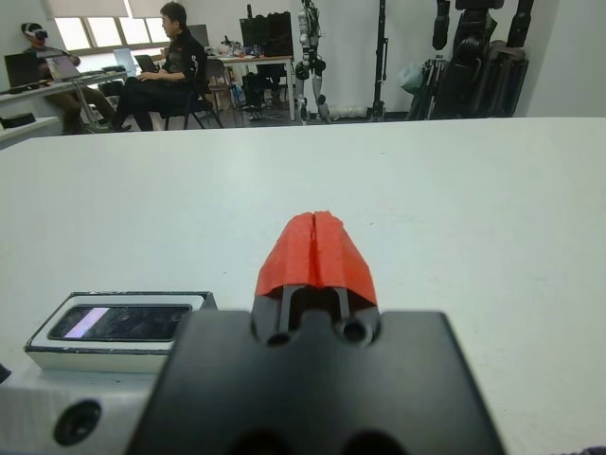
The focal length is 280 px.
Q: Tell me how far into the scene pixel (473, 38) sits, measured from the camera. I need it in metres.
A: Approximately 1.62 meters.
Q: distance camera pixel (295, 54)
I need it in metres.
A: Approximately 3.05 meters.
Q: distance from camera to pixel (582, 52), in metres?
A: Approximately 1.71 meters.
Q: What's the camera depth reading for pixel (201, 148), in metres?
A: Approximately 0.56 meters.
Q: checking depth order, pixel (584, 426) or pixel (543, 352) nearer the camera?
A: Pixel (584, 426).
